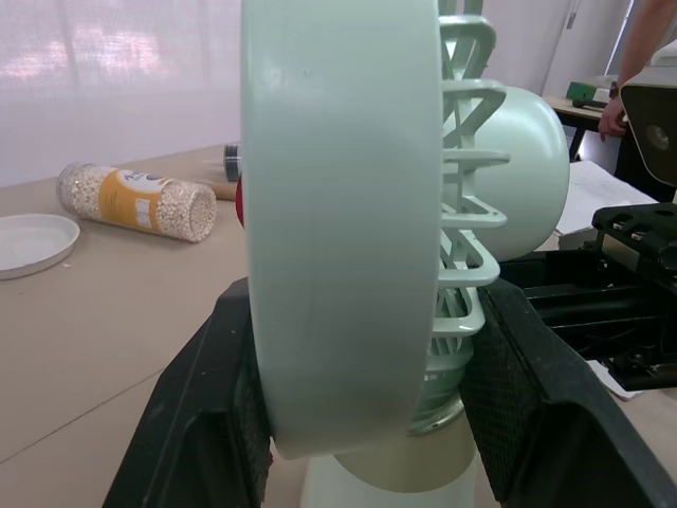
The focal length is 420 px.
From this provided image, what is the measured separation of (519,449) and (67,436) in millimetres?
255

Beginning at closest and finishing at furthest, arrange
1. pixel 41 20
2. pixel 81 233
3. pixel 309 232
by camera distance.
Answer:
1. pixel 309 232
2. pixel 81 233
3. pixel 41 20

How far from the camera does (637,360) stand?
0.13 metres

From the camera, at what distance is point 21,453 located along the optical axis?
218mm

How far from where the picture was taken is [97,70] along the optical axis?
2.015ft

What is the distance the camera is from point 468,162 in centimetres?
7.0

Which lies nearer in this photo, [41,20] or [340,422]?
[340,422]

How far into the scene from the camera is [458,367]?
0.07 meters

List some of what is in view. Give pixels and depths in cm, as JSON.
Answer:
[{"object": "white dish", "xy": [32, 241], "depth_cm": 38.1}]

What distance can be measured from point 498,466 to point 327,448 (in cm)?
2.9

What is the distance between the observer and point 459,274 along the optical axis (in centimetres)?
6.5

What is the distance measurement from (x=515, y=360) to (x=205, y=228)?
400 millimetres

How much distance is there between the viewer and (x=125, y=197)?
39.9 cm

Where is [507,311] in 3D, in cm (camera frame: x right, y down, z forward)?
(2.8, 1.0, 7.0)

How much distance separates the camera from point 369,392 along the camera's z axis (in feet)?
0.21

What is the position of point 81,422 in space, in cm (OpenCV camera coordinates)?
(-14.8, 9.9, 23.5)

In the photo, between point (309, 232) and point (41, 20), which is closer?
point (309, 232)

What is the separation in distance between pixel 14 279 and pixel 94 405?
175 mm
